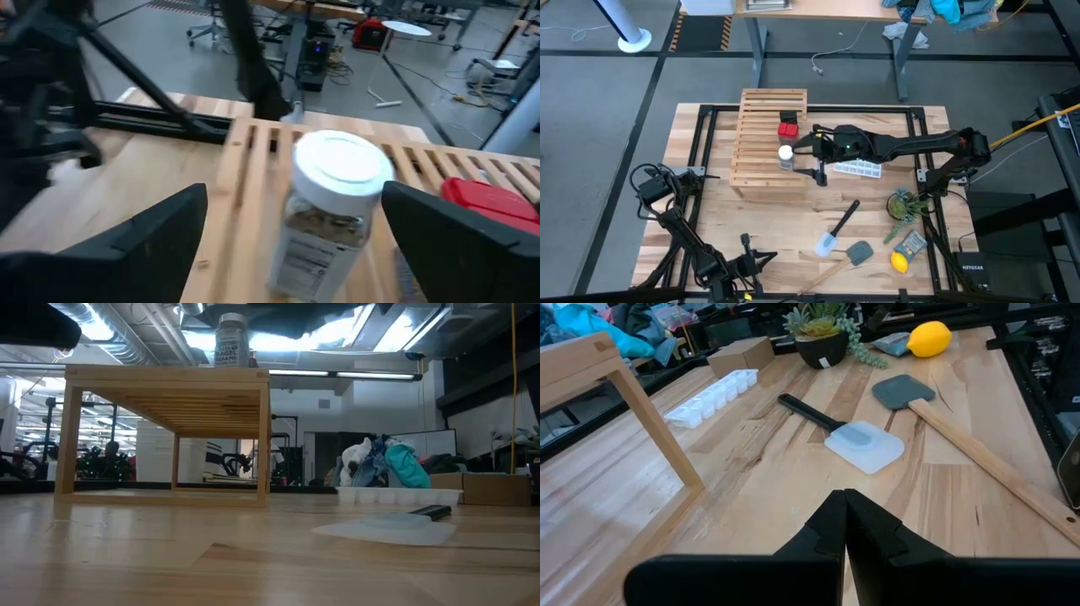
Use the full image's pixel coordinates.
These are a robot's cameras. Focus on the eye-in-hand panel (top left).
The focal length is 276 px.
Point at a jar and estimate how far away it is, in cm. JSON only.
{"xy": [330, 210], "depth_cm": 11.2}
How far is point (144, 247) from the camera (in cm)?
6.6
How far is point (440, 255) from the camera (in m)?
0.076
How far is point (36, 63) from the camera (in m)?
0.297
